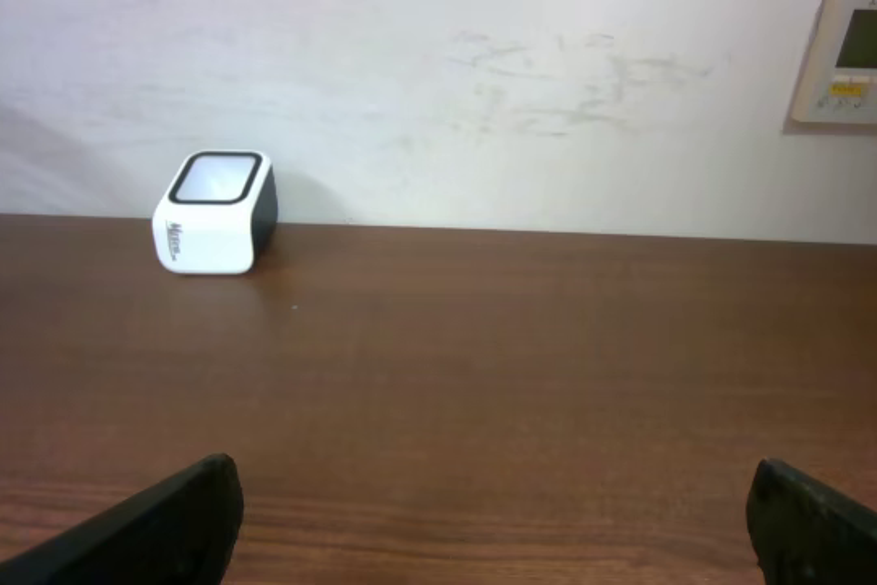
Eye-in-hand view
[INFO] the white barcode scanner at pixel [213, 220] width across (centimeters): 12
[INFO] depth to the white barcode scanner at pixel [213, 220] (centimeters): 48
